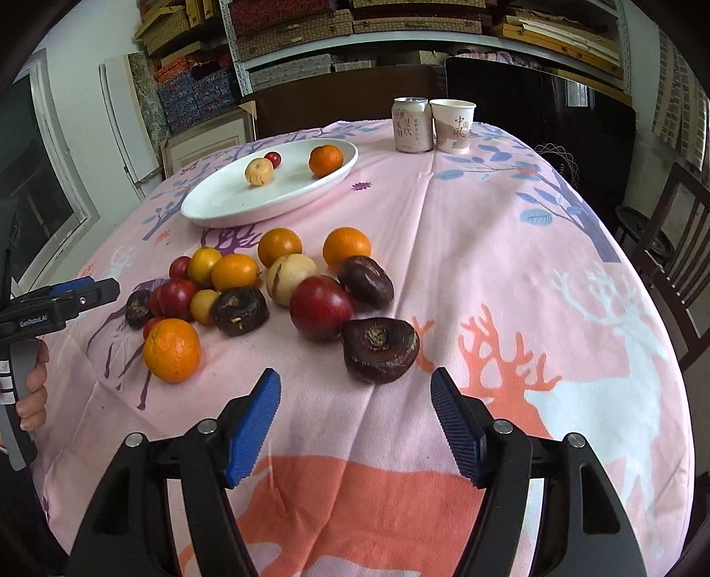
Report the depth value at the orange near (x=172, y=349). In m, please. 0.150
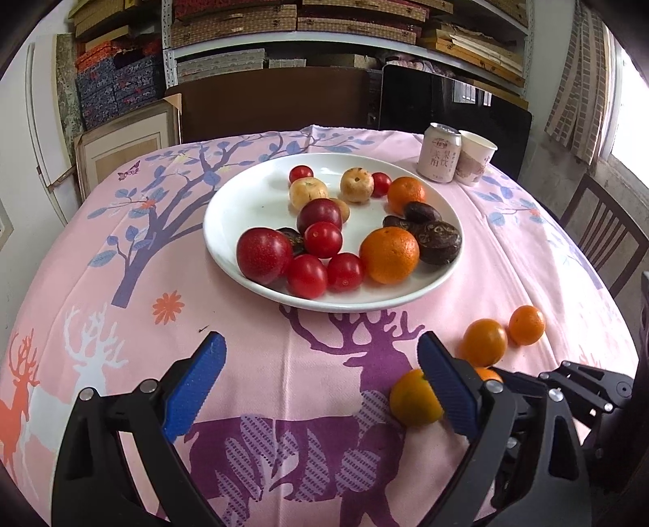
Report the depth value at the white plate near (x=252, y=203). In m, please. 0.271
